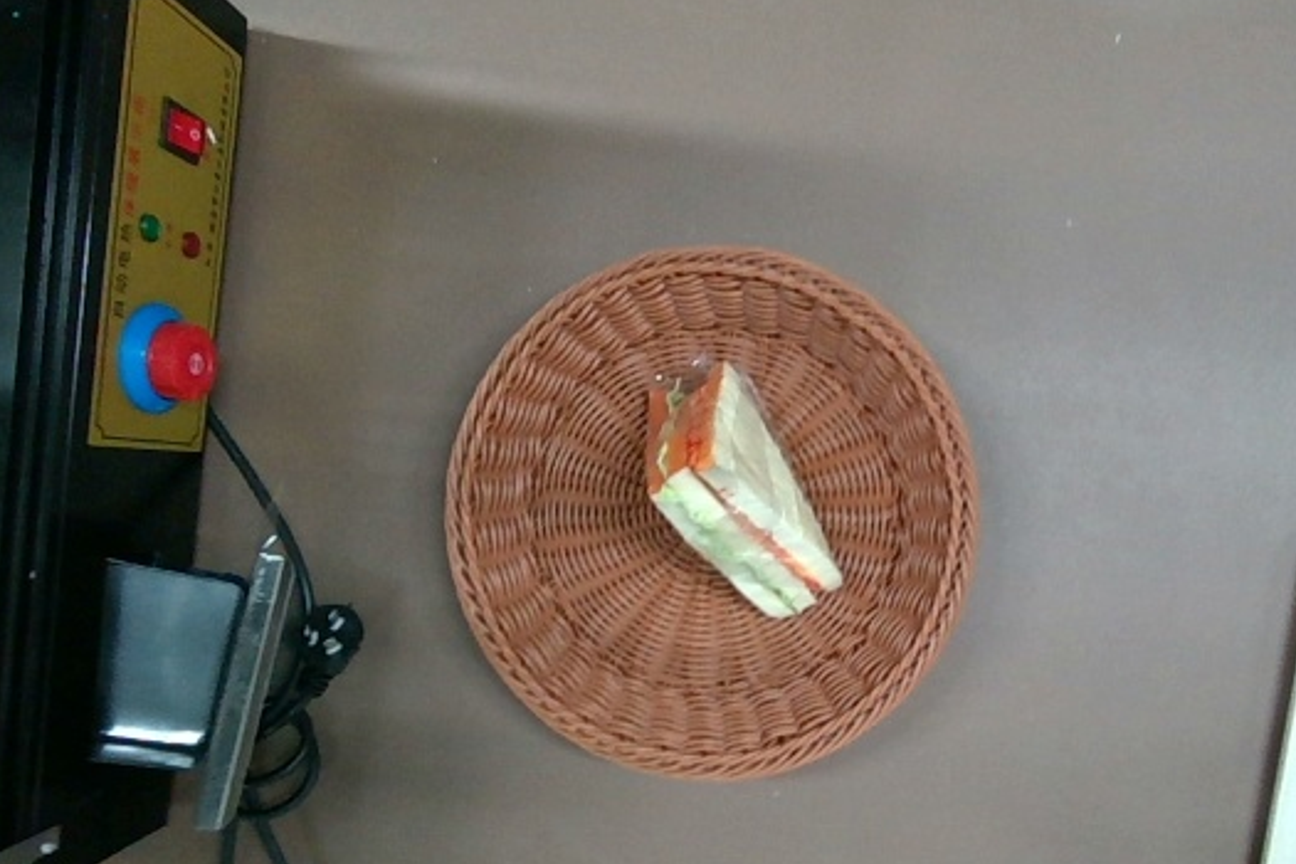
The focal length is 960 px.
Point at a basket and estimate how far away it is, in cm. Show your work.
Position in the image: (546, 603)
Edge pixels: (445, 513), (978, 513)
Size in pixels = 978 - 445 = 533 px
Physical size ≈ 29.4 cm
Depth = focal length · physical size / size in pixels = 960 · 29.4 / 533 = 53.0 cm
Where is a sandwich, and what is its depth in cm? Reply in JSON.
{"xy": [736, 494], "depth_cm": 46.1}
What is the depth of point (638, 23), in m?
0.564
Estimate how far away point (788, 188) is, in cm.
56.9
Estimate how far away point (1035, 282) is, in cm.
57.3
